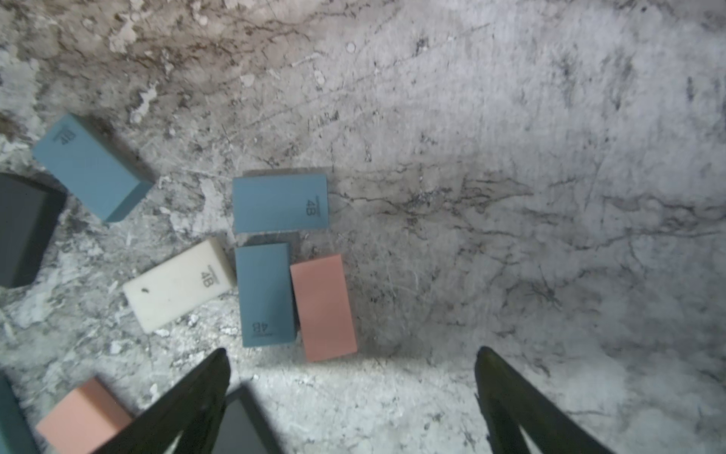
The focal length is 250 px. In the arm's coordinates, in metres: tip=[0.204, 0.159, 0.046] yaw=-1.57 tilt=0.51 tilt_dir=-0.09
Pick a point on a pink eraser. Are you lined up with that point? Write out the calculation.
Pink eraser: at (318, 276)
Where the gripper would land: (352, 337)
Offset right in the image ≈ -0.017 m
Offset up in the image ≈ 0.027 m
Image right, in the arm's axes = (cos(yaw), sin(yaw)) = (cos(-1.57), sin(-1.57)) = (0.001, -1.000)
Image up, in the arm's axes = (-sin(yaw), cos(yaw)) = (1.000, 0.001)
Move = offset right × image right + offset up × image up = -0.017 × (0.001, -1.000) + 0.027 × (1.000, 0.001) = (0.027, 0.017) m
Target = tip + move = (0.204, 0.159) + (0.027, 0.017) = (0.231, 0.176) m
Distance to move = √(0.027² + 0.017²) = 0.032 m
Lined up (within 0.02 m)? 0.032 ≥ 0.02, so no
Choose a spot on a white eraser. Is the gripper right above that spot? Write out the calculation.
White eraser: at (193, 278)
Where the gripper would land: (352, 337)
Offset right in the image ≈ -0.076 m
Offset up in the image ≈ 0.026 m
Image right, in the arm's axes = (cos(yaw), sin(yaw)) = (cos(-1.57), sin(-1.57)) = (0.001, -1.000)
Image up, in the arm's axes = (-sin(yaw), cos(yaw)) = (1.000, 0.001)
Move = offset right × image right + offset up × image up = -0.076 × (0.001, -1.000) + 0.026 × (1.000, 0.001) = (0.026, 0.076) m
Target = tip + move = (0.204, 0.159) + (0.026, 0.076) = (0.230, 0.235) m
Distance to move = √(0.026² + 0.076²) = 0.080 m
Lined up (within 0.02 m)? 0.080 ≥ 0.02, so no
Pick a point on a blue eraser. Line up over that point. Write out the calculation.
Blue eraser: at (76, 155)
Where the gripper would land: (352, 337)
Offset right in the image ≈ -0.129 m
Offset up in the image ≈ 0.079 m
Image right, in the arm's axes = (cos(yaw), sin(yaw)) = (cos(-1.57), sin(-1.57)) = (0.001, -1.000)
Image up, in the arm's axes = (-sin(yaw), cos(yaw)) = (1.000, 0.001)
Move = offset right × image right + offset up × image up = -0.129 × (0.001, -1.000) + 0.079 × (1.000, 0.001) = (0.079, 0.129) m
Target = tip + move = (0.204, 0.159) + (0.079, 0.129) = (0.283, 0.288) m
Distance to move = √(0.079² + 0.129²) = 0.151 m
Already lined up (within 0.02 m)? 0.151 ≥ 0.02, so no
